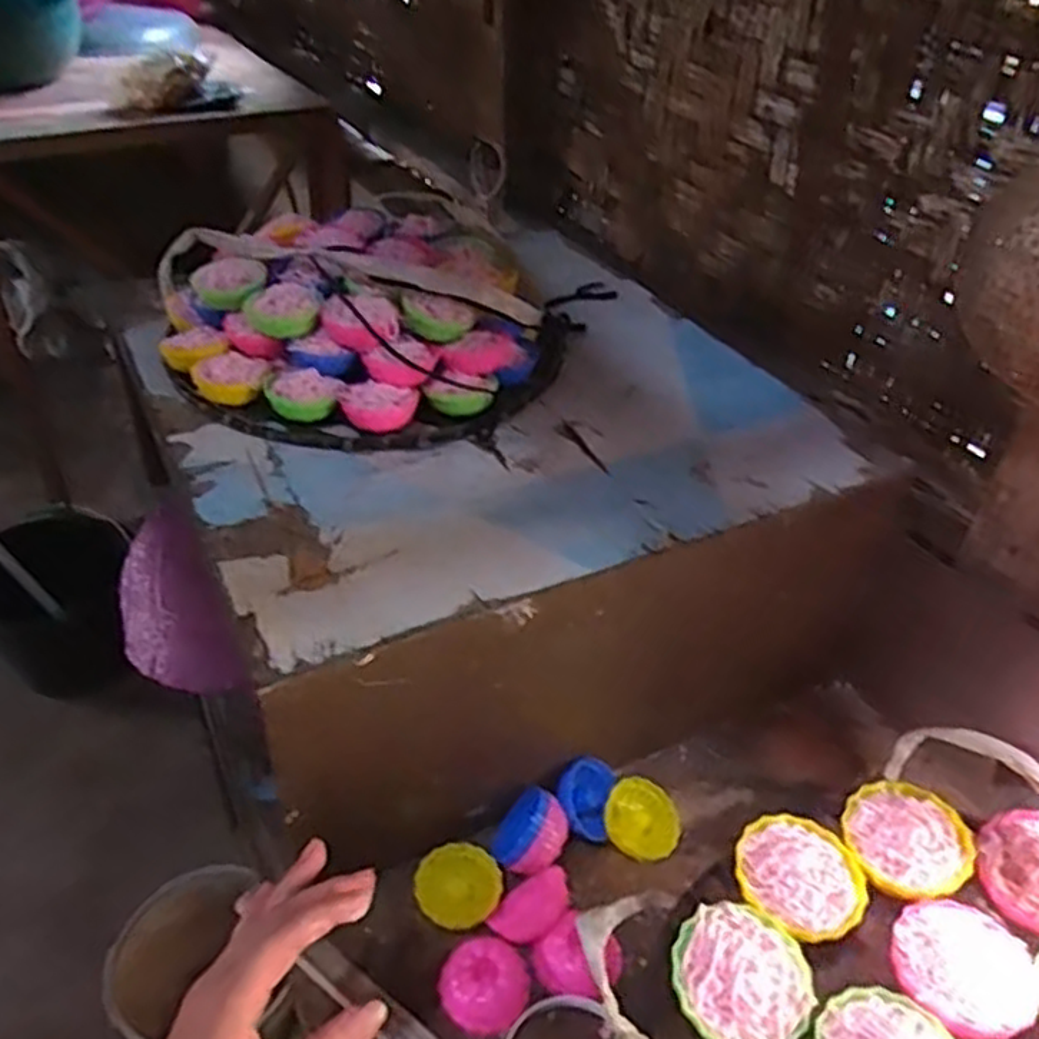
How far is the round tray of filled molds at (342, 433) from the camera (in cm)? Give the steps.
Edge pixels: (157, 275), (561, 372)
Physical size ≈ 36.7 cm
Size in the image = √((561 − 157)² + (372 − 275)²) = 415 px
Focal length ≈ 880 px
Distance = focal length × physical size / size in the image = 880 × 36.7 / 415 = 77.8 cm
